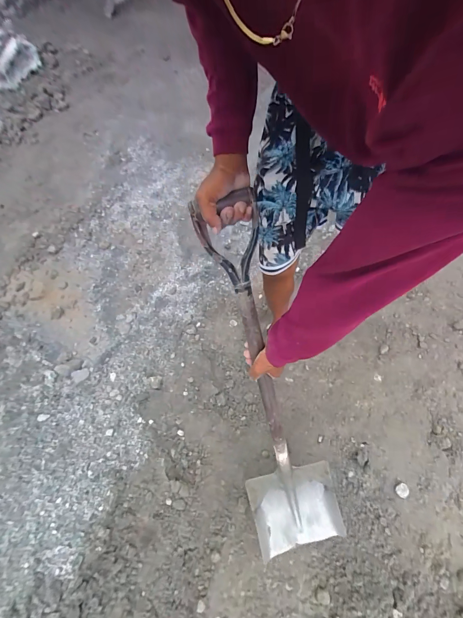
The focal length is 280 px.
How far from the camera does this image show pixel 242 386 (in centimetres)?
106.2

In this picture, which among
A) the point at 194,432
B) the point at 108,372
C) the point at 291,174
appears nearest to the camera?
the point at 291,174

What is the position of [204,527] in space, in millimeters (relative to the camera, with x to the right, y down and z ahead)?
(-83, 665, 859)

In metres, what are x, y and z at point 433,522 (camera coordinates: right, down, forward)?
(0.591, 0.624, 0.827)

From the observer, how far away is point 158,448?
91.0cm

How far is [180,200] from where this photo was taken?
5.166 ft

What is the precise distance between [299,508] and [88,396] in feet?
2.72

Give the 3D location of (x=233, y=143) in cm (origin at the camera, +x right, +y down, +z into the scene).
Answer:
(0.3, -26.8, 45.6)

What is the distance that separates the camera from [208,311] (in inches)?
47.69

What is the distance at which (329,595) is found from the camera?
0.77 m

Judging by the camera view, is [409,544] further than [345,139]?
Yes

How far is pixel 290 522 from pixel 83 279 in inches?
53.11

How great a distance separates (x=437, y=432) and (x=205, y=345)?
0.83 meters

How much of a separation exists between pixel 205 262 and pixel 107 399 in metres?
0.72

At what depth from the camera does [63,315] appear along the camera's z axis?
133.8 centimetres

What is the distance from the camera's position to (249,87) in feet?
1.41

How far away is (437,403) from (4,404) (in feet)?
5.10

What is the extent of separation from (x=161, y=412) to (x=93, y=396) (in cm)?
30.3

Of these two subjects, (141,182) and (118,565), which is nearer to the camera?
(118,565)

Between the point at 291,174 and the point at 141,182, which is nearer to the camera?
the point at 291,174

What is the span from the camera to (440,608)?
0.75 m

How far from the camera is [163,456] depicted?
896mm

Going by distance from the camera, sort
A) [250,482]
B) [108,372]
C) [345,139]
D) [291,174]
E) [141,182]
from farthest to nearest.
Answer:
[141,182] → [108,372] → [250,482] → [291,174] → [345,139]
